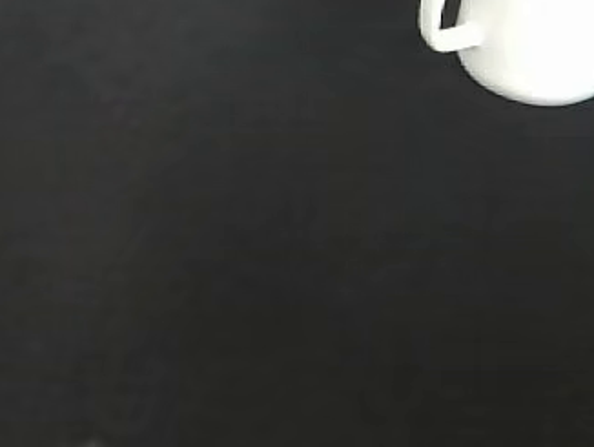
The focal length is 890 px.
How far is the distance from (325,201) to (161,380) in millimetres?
116

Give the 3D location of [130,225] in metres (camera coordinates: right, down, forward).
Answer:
(-0.072, 0.001, 0.390)

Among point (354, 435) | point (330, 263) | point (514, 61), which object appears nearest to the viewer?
point (354, 435)

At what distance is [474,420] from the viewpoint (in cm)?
32.2

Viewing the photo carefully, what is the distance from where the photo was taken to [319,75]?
469mm

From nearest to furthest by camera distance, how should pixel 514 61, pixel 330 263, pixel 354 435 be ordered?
pixel 354 435
pixel 330 263
pixel 514 61

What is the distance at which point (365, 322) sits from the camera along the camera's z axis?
35.5 cm

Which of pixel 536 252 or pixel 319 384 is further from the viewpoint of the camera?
pixel 536 252

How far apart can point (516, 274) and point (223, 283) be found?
12.3 centimetres

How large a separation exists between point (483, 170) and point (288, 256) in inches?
4.21

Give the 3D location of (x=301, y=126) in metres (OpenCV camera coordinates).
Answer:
(0.002, -0.047, 0.439)

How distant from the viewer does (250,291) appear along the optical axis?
14.39 inches

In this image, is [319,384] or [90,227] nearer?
[319,384]

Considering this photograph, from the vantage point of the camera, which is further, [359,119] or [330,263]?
[359,119]

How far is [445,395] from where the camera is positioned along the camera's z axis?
0.33 meters

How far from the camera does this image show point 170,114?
1.458 ft

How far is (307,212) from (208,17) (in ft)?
0.53

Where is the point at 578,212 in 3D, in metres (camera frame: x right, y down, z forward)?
(0.127, -0.005, 0.400)

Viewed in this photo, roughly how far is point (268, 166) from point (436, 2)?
109 millimetres

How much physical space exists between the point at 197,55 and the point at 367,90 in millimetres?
92

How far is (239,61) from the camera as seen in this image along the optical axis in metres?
0.48

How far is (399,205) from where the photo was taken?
402 mm

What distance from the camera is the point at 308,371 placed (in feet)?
1.11
